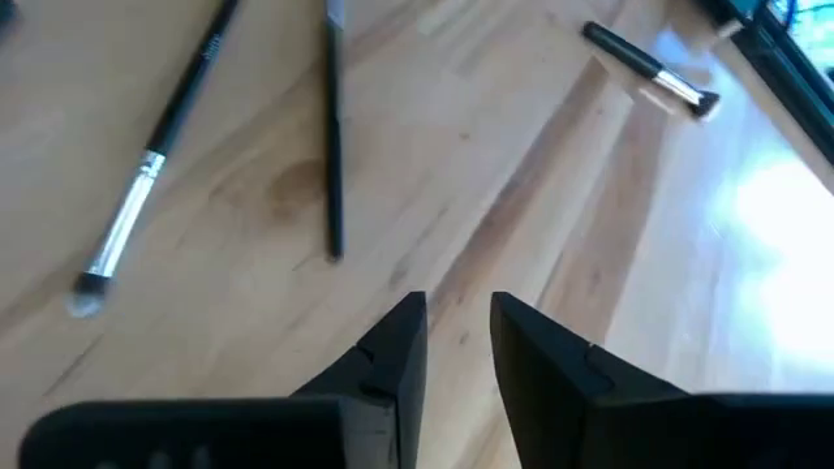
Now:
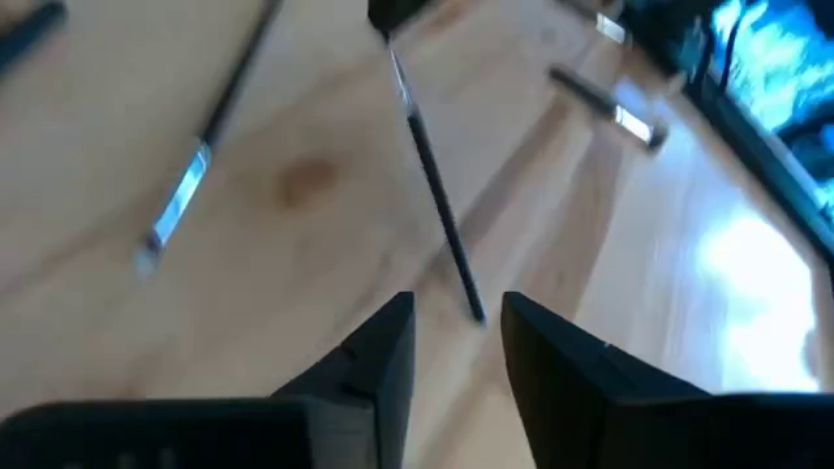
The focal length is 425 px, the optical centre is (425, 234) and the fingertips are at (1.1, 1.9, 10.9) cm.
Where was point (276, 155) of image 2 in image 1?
[267, 162]
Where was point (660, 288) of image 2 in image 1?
[706, 278]
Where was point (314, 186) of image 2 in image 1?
[312, 196]
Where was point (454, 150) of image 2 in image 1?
[478, 135]
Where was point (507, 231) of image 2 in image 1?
[537, 224]
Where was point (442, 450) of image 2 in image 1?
out of view
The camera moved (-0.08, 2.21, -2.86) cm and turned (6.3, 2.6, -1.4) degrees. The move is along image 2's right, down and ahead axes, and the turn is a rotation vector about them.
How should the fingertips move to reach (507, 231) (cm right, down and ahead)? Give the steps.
Same point in image 1: (537, 224)
Lens distortion: small
With the camera's turn undone = (537, 224) rotated by (-6.3, -2.6, 1.4) degrees = (517, 273)
Parallax in y = 273 − 231 = 42 px
Pixels from centre = 273 − 234 = 39 px
Depth = (focal length × move down − pixels from centre × move ahead) / parallax = (425 × 2.21 − 39 × (-2.86)) / 42 = (939.25 − (-111.54)) / 42 = 1050.79 / 42 = 25.0 cm
Right of the camera = (x − centre x) × depth / focal length = (507 − 425) × 25.0 / 425 = 4.8 cm
Down from the camera = (y − centre y) × depth / focal length = (231 − 234) × 25.0 / 425 = -0.2 cm
From the fingertips = (right, down, depth) − fingertips = (4.8, -0.2, 25.0) − (1.1, 1.9, 10.9) = (3.7, -2.1, 14.1) cm
Between the fingers? no
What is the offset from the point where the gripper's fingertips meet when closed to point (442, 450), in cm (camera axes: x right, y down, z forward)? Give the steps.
Same point in image 1: out of view, so can't triangulate
Estimated depth ≈ 17.1 cm
Right of the camera = (x − centre x) × depth / focal length = (442 − 425) × 17.1 / 425 = 0.7 cm
Down from the camera = (y − centre y) × depth / focal length = (450 − 234) × 17.1 / 425 = 8.7 cm
From the fingertips = (right, down, depth) − fingertips = (0.7, 8.7, 17.1) − (1.1, 1.9, 10.9) = (-0.4, 6.8, 6.2) cm
Between the fingers? no
